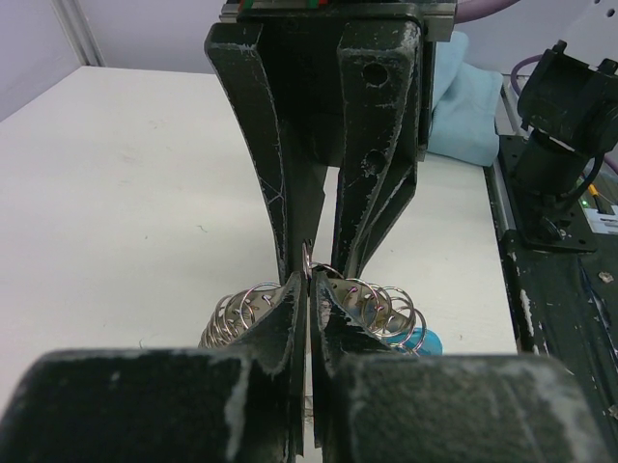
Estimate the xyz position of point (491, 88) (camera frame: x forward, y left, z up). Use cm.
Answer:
(58.6, -27.8, 22.4)

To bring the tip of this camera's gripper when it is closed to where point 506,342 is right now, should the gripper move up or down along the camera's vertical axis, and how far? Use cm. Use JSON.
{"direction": "down", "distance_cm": 7.3}

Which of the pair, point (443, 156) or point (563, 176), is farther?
point (443, 156)

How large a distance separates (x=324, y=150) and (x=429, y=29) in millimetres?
73

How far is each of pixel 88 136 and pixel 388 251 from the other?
17.86 inches

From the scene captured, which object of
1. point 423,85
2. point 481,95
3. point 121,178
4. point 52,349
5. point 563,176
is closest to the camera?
point 423,85

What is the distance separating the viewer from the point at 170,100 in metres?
0.603

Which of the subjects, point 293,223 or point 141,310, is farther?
point 141,310

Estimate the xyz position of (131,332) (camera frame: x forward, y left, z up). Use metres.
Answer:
(0.319, 0.156, -0.087)

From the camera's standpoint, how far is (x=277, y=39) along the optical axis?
0.413 ft

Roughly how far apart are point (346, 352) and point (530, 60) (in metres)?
0.707

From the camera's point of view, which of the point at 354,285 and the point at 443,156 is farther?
the point at 443,156

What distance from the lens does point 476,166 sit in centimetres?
47.1

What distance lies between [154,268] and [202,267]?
47 mm

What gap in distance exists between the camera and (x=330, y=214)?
1.364ft

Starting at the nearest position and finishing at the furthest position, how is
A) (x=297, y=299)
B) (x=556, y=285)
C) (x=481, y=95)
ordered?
(x=297, y=299)
(x=556, y=285)
(x=481, y=95)

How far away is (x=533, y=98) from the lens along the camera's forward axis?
0.351 m

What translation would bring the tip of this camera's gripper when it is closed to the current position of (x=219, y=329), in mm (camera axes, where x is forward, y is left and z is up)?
(26, 42, -27)

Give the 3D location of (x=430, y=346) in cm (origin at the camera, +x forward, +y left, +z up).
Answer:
(18.8, -5.8, -5.8)

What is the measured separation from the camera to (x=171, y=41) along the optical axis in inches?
27.44

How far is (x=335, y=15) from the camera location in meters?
0.112

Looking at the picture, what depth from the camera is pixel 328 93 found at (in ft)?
0.471

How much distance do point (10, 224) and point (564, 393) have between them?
0.523m

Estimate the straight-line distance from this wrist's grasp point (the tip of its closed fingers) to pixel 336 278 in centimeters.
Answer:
1.4

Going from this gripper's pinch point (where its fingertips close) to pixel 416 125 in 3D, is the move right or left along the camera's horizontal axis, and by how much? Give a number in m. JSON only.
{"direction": "right", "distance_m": 0.042}

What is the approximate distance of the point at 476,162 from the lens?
0.468m

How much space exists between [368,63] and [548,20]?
64.8cm
